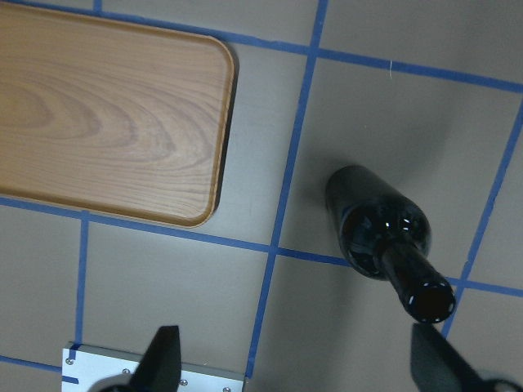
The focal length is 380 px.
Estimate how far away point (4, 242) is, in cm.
49.6
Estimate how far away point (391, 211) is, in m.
0.292
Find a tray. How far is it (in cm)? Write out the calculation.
Pixel: (115, 108)
Edge pixels: (91, 210), (122, 22)
Size in the image = sqrt((122 - 91)^2 + (210 - 22)^2) = 191 px
True size ≈ 22.6 cm
Depth = focal length * true size / size in the image = 380 * 22.6 / 191 = 45.0 cm
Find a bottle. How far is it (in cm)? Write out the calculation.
Pixel: (382, 229)
Edge pixels: (366, 275), (420, 209)
Size in the image = sqrt((420 - 366)^2 + (275 - 209)^2) = 85 px
True size ≈ 6.8 cm
Depth = focal length * true size / size in the image = 380 * 6.8 / 85 = 30.4 cm
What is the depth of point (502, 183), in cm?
44.2
